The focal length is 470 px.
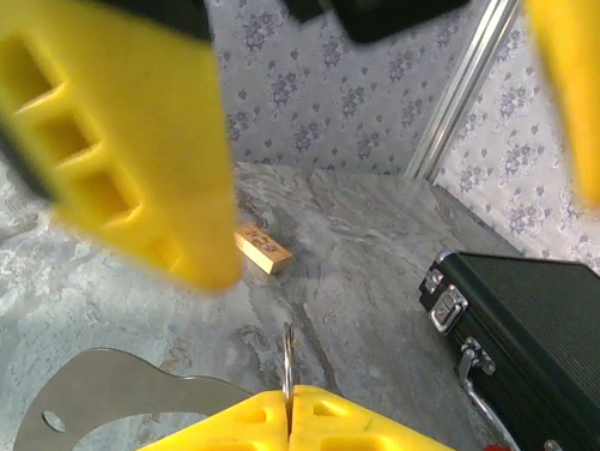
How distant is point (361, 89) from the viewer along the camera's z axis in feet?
2.308

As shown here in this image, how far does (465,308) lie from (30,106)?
38.4cm

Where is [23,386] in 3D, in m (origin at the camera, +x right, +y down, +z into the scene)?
(-0.166, 0.097, 0.270)

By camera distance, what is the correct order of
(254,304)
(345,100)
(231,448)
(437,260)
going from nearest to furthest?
1. (231,448)
2. (254,304)
3. (437,260)
4. (345,100)

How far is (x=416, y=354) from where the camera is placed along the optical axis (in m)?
0.406

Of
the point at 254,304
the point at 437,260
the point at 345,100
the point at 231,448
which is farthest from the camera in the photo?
the point at 345,100

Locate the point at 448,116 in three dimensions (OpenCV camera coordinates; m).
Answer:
(0.243, -0.178, 0.780)

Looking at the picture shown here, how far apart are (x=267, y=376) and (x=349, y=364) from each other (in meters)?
0.072

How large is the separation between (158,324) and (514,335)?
0.270 metres

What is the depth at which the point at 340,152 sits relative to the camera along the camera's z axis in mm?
754

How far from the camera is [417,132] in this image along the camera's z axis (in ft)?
2.614

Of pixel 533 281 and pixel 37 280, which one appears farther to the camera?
pixel 533 281

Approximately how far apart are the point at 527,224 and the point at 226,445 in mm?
688

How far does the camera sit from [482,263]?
435mm

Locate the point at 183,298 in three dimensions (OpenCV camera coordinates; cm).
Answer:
(-9.5, 5.9, 37.6)

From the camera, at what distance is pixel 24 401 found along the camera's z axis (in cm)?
26.2

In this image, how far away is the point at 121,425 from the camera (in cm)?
26.9

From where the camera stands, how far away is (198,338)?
1.129ft

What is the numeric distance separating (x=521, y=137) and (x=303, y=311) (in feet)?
1.546

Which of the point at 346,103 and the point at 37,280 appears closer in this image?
the point at 37,280

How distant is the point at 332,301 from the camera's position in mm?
433

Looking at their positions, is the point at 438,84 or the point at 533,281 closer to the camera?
the point at 533,281

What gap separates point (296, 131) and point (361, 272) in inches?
11.30
